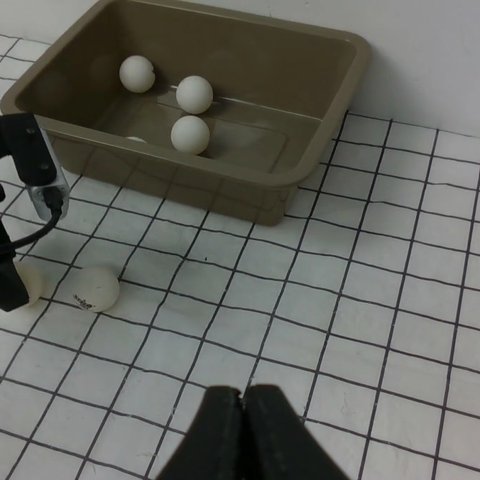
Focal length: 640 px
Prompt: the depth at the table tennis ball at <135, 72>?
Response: 72.0 centimetres

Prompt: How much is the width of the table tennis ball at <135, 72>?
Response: 3.9 centimetres

